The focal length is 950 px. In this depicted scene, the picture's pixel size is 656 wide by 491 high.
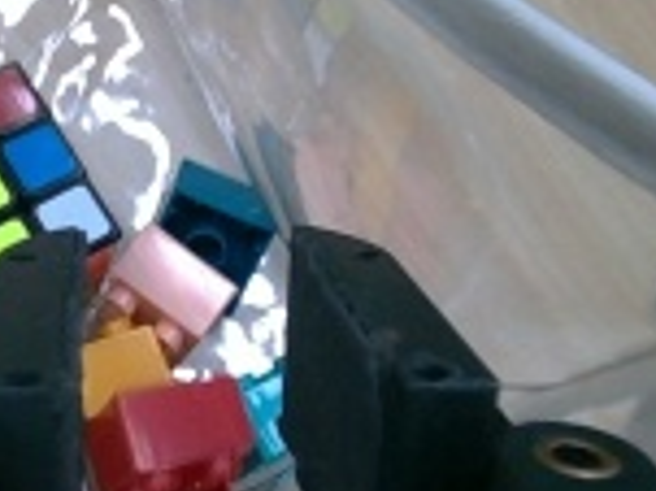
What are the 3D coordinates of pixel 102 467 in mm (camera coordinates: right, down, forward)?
(-57, 57, 235)

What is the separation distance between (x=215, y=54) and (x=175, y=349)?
0.118m

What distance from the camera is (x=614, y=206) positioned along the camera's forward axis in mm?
368

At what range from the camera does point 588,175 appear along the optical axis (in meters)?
0.369

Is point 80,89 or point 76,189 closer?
point 76,189

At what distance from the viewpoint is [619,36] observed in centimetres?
39.9

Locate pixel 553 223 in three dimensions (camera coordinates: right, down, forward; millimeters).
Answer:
(75, -8, 355)

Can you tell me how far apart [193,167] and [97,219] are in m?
0.064

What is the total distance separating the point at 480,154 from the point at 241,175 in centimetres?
9.0

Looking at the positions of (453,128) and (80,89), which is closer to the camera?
(80,89)

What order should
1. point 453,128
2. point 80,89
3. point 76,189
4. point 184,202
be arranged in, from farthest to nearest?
1. point 453,128
2. point 80,89
3. point 184,202
4. point 76,189

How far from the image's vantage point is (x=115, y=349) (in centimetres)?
24.0

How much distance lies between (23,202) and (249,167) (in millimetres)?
107

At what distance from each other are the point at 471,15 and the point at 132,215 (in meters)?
0.205

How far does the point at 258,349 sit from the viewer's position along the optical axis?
293 mm

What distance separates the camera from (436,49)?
36.4 centimetres

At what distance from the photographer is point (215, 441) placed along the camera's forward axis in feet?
0.741

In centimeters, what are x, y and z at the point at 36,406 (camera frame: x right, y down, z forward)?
(-2.1, 1.2, 6.5)

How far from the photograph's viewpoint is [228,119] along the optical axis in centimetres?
31.9

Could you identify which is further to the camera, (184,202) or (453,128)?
(453,128)

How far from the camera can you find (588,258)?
0.355 meters

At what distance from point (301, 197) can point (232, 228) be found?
0.049 metres

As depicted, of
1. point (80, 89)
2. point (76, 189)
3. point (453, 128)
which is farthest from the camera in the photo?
point (453, 128)
